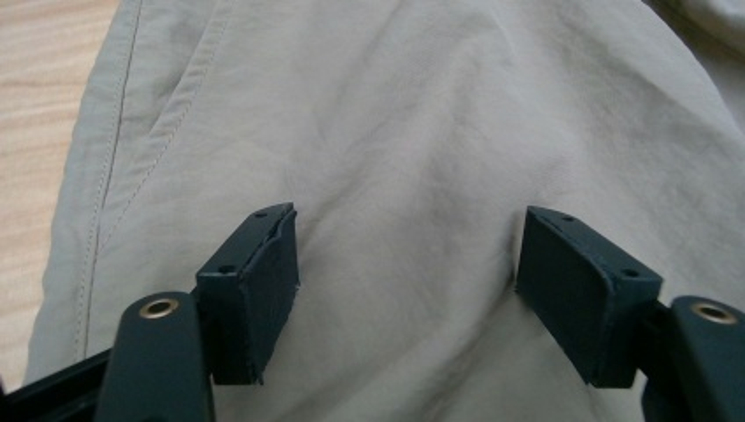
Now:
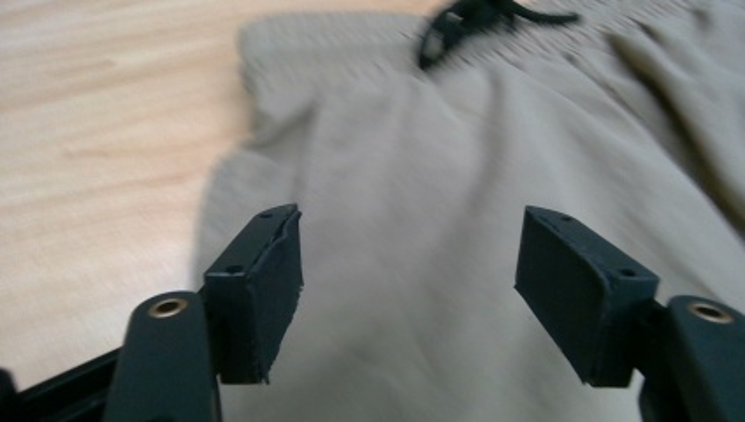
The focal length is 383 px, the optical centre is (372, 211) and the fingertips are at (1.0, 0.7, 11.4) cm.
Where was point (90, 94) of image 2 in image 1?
[27, 22]
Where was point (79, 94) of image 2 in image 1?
[15, 21]
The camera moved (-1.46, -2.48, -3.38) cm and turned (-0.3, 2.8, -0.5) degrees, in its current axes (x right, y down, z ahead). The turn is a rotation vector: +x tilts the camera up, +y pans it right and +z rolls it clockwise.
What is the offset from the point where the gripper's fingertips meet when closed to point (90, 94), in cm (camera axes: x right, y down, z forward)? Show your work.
Match in image 1: (27, 22)
Lens distortion: small
Without the rotation = (27, 22) rotated by (0.3, -2.8, 0.5) degrees = (-8, 7)
Parallax in x = -8 - 90 = -98 px
Pixels from centre = -8 - 372 = -380 px
Depth = (focal length * move right - pixels from centre * move ahead) / parallax = (383 * (-1.46) - (-380) * (-3.38)) / (-98) = (-559.18 - 1284.4) / (-98) = -1843.58 / (-98) = 18.8 cm
Right of the camera: about -14.0 cm
Down from the camera: about -5.8 cm
Offset = (right, down, depth) - fingertips = (-14.0, -5.8, 18.8) - (1.0, 0.7, 11.4) = (-15.0, -6.5, 7.4) cm
Between the fingers? no
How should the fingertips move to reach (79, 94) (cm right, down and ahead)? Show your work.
Match in image 1: (15, 21)
Lens distortion: small
Without the rotation = (15, 21) rotated by (0.3, -2.8, 0.5) degrees = (-21, 6)
Parallax in x = -21 - 79 = -100 px
Pixels from centre = -21 - 372 = -393 px
Depth = (focal length * move right - pixels from centre * move ahead) / parallax = (383 * (-1.46) - (-393) * (-3.38)) / (-100) = (-559.18 - 1328.34) / (-100) = -1887.52 / (-100) = 18.9 cm
Right of the camera: about -14.6 cm
Down from the camera: about -5.9 cm
Offset = (right, down, depth) - fingertips = (-14.6, -5.9, 18.9) - (1.0, 0.7, 11.4) = (-15.6, -6.6, 7.5) cm
Between the fingers? no
